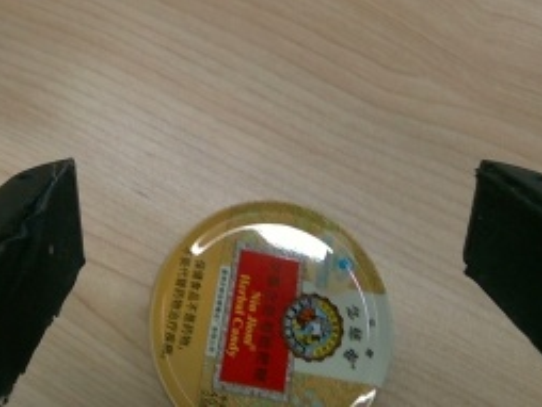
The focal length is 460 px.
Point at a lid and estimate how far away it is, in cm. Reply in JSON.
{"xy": [272, 322], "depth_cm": 12.5}
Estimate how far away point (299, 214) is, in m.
0.14
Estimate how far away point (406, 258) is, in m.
0.17
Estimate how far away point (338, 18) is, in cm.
19.8
